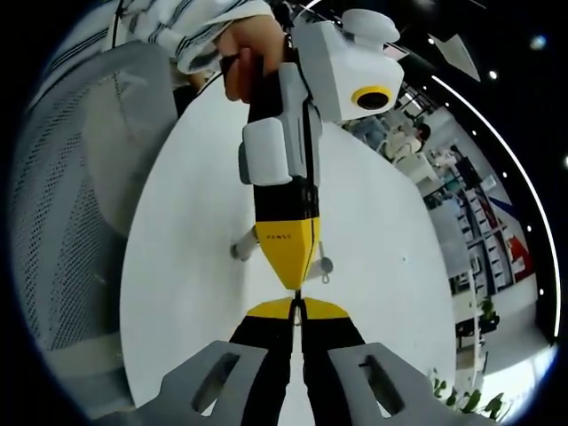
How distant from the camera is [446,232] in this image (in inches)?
31.99

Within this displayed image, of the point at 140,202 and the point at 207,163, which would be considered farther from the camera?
the point at 207,163

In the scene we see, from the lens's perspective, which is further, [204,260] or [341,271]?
[341,271]

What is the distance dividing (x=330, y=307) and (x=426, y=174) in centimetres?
368.9

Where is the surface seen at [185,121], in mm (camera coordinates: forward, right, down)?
(257, -189, -168)

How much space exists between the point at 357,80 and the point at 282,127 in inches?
2.23

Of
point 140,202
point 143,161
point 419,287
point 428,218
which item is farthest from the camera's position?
point 428,218

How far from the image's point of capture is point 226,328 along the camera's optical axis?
0.555 ft

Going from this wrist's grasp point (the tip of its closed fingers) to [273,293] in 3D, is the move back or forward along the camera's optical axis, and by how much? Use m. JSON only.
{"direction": "forward", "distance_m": 0.095}

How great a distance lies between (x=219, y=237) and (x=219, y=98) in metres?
0.319

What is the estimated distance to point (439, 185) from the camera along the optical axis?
2830 mm

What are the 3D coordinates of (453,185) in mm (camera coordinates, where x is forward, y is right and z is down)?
(2642, 3081, -628)

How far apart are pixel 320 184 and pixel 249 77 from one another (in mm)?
300

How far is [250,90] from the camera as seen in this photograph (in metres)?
0.097

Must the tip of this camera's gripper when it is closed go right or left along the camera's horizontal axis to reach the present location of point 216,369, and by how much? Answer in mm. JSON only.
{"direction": "left", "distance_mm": 29}

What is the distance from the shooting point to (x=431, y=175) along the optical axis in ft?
9.149

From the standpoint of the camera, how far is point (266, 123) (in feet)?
0.252

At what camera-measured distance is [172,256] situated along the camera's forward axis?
0.172m

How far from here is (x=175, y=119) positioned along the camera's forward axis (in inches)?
9.99

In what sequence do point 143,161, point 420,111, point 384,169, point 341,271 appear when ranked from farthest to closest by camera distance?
point 420,111, point 384,169, point 341,271, point 143,161

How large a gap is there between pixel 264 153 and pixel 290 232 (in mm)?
41

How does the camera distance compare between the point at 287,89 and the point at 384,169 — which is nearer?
the point at 287,89

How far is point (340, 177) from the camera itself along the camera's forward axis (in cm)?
44.0

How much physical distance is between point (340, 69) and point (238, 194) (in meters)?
0.214

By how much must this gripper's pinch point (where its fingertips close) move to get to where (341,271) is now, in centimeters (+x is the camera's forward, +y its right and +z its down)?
(17.6, 7.6, 2.8)

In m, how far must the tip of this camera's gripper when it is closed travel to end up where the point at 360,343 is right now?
0.071

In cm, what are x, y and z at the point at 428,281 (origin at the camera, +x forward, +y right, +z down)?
(51.4, 47.4, 22.7)
